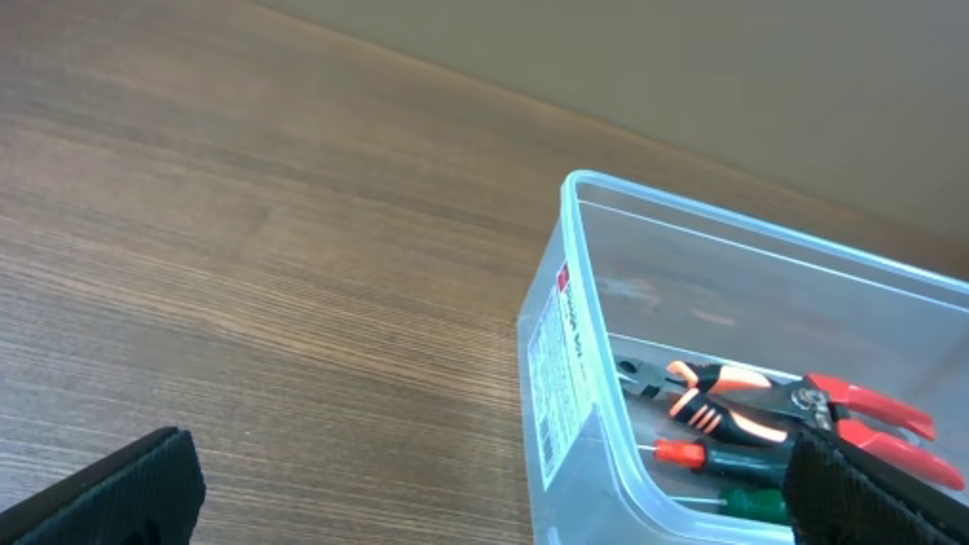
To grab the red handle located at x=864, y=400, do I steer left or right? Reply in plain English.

My answer: right.

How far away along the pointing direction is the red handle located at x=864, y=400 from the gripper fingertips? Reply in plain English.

That'd be 23.7 centimeters.

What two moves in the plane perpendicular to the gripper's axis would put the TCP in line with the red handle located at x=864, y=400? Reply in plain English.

Shift 23.3 centimeters to the right and 19.3 centimeters down.

